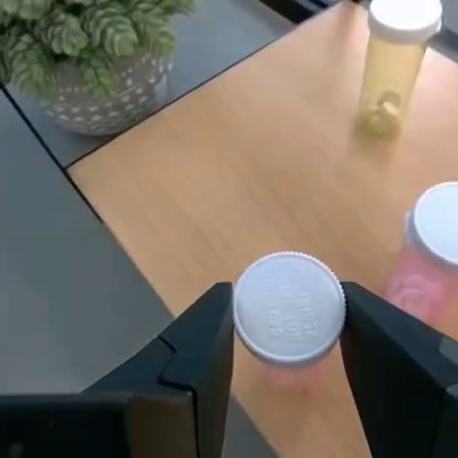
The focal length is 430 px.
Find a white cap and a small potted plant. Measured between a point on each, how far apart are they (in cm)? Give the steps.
White cap: at (288, 295), depth ≈ 9.7 cm
Small potted plant: at (63, 52), depth ≈ 20.7 cm
Gap in the image plane ≈ 14.5 cm
Depth gap = 20.7 - 9.7 = 11.0 cm
Straight-line distance = sqrt(gap in the image plane^2 + depth gap^2) = sqrt(14.5^2 + 11.0^2) = 18.2 cm
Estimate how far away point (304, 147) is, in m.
0.209
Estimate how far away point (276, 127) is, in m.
0.217
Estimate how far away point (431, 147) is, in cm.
20.1
